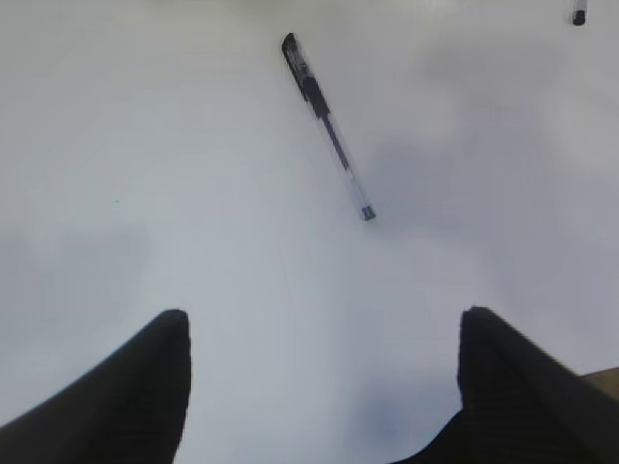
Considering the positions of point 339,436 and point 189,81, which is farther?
point 189,81

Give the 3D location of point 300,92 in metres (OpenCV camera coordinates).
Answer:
(-0.007, -0.103, 0.383)

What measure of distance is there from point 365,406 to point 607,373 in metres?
0.170

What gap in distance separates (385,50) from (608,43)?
0.174 m

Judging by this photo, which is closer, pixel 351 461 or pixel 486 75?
pixel 351 461

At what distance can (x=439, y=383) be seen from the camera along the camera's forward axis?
0.354 metres

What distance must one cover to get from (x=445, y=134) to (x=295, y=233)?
0.133 metres

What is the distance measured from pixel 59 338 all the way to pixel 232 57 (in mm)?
228

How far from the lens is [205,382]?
0.348m

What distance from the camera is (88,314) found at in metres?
0.352

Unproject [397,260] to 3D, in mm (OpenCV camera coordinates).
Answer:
(61, 20, 366)

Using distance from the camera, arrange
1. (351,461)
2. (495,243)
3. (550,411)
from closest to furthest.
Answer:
(550,411)
(351,461)
(495,243)

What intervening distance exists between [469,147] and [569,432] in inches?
13.02

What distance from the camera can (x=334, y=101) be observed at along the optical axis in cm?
38.3

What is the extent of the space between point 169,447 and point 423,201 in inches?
11.60

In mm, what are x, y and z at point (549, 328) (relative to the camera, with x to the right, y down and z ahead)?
(164, 65, 362)

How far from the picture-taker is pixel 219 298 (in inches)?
14.05

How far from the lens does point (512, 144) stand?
0.383m

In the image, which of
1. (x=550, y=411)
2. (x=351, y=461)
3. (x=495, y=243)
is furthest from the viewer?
(x=495, y=243)

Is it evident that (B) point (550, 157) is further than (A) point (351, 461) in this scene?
Yes

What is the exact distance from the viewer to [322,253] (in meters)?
0.365

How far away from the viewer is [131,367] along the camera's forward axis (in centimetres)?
9.3

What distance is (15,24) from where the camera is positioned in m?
0.384
